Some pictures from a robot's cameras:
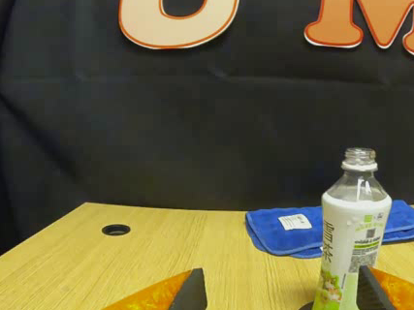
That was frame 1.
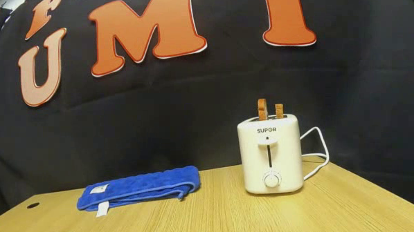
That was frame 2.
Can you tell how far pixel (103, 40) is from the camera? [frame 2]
64.1 centimeters
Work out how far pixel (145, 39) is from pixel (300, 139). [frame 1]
39.1 centimeters
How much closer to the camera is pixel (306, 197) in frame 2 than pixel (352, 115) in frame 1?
19.9 centimeters
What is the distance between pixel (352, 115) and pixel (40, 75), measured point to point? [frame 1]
71.1 centimeters
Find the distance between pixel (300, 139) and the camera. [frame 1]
58.9 centimeters
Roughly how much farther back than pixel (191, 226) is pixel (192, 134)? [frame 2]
33.5 centimeters
